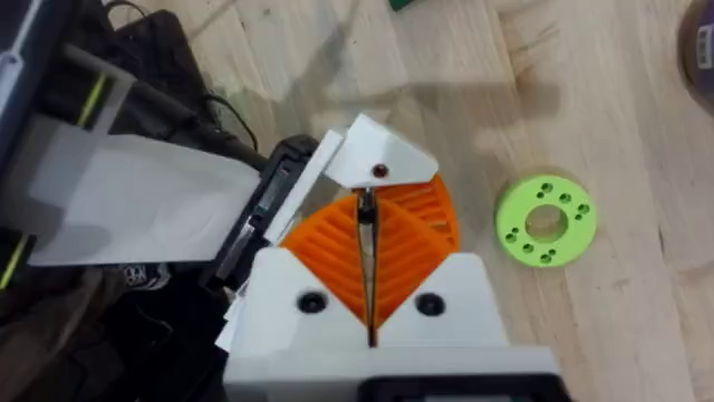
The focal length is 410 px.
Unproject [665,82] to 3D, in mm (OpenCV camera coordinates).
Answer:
(264, -98, 354)

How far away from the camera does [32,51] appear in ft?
0.34

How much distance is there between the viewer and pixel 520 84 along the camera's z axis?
37.1cm

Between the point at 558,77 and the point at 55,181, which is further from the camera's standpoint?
the point at 558,77

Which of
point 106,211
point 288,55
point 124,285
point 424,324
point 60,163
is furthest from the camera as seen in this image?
point 124,285

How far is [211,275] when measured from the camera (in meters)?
0.23

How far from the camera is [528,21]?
358 millimetres

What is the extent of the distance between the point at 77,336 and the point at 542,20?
141.1cm

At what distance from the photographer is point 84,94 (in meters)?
0.12

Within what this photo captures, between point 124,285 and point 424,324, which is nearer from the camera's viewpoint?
point 424,324

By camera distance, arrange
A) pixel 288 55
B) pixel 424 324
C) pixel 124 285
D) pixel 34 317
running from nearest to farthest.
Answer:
pixel 424 324
pixel 288 55
pixel 34 317
pixel 124 285

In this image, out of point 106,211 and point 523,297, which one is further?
point 523,297

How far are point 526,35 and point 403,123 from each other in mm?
132

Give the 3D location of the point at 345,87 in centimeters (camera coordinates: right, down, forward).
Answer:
(-1.6, -10.4, 39.3)

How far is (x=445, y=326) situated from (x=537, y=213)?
31.5 cm

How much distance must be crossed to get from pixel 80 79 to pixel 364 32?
298mm

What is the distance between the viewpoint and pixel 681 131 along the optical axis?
14.20 inches

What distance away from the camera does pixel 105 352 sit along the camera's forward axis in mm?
1521

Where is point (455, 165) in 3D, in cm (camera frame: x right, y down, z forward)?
(9.1, -2.9, 39.6)

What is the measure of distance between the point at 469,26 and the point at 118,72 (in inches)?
12.27

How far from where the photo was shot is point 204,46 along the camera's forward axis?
404mm

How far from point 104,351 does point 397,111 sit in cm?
163.9

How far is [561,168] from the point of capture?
0.38m
